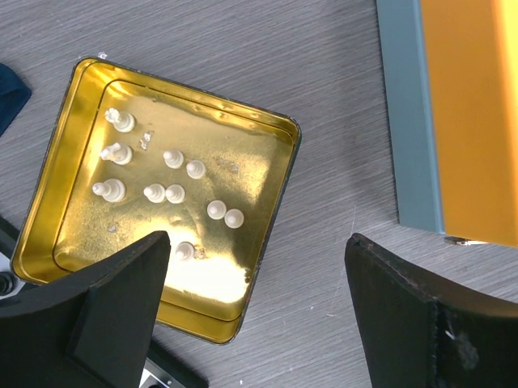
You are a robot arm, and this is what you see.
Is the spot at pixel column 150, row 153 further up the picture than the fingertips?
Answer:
yes
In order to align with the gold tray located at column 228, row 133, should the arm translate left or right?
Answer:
left
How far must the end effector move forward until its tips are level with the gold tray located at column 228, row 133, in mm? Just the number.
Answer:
151
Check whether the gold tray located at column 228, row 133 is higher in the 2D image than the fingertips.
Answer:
yes
